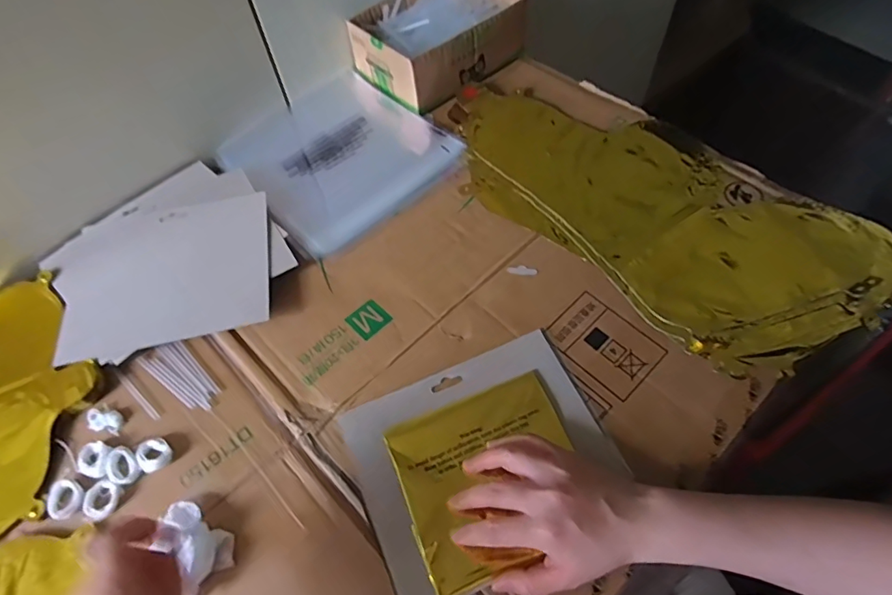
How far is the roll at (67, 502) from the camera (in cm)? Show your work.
Edges: (65, 478), (65, 519)
Physical size ≈ 3.2 cm
Size in the image = 519 - 478 = 41 px
Focal length ≈ 500 px
Depth = focal length × physical size / size in the image = 500 × 3.2 / 41 = 39.0 cm
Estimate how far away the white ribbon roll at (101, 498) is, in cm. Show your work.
Edges: (112, 481), (88, 519)
Physical size ≈ 3.5 cm
Size in the image = √((112 - 88)² + (519 - 481)²) = 45 px
Depth = focal length × physical size / size in the image = 500 × 3.5 / 45 = 38.9 cm
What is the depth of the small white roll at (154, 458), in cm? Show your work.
Edges: (137, 462), (170, 446)
Physical size ≈ 3.0 cm
Size in the image = √((170 - 137)² + (462 - 446)²) = 37 px
Depth = focal length × physical size / size in the image = 500 × 3.0 / 37 = 40.5 cm
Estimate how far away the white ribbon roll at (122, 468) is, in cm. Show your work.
Edges: (122, 446), (122, 485)
Physical size ≈ 3.1 cm
Size in the image = 485 - 446 = 39 px
Depth = focal length × physical size / size in the image = 500 × 3.1 / 39 = 39.7 cm
